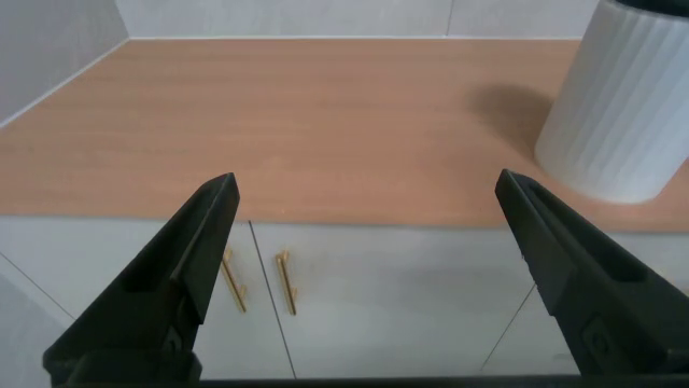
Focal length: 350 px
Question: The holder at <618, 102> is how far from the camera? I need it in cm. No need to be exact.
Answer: The holder at <618, 102> has a depth from the camera of 37 centimeters.

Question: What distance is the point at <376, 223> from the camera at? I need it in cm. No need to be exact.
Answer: The depth of the point at <376, 223> is 42 centimeters.

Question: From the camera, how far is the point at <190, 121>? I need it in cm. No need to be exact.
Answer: Along the camera's viewing axis, the point at <190, 121> is 58 centimeters out.

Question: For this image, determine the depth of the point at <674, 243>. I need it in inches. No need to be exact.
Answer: Looking through the camera, the point at <674, 243> is about 18 inches away.

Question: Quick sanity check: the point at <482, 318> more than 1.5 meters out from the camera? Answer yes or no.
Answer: No

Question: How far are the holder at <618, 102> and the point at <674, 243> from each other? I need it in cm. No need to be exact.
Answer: The holder at <618, 102> and the point at <674, 243> are 23 centimeters apart.

